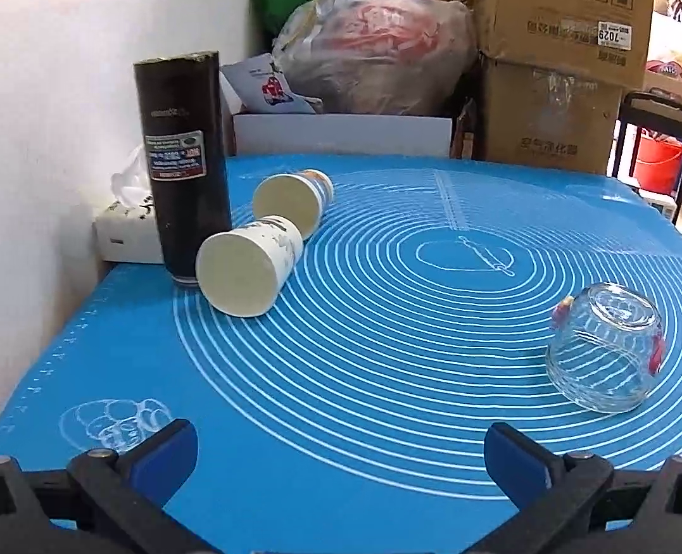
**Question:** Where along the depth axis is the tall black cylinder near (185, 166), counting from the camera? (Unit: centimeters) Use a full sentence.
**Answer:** In camera coordinates, the tall black cylinder near (185, 166) has a depth of 33.3 centimeters.

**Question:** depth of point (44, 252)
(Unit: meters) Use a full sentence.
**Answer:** Along the camera's viewing axis, point (44, 252) is 0.345 meters out.

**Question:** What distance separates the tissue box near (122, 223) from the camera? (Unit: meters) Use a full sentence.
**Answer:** The camera sees the tissue box near (122, 223) at a depth of 0.413 meters.

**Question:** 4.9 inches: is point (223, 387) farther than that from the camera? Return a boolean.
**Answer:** True

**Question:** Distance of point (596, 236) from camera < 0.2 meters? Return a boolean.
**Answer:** False

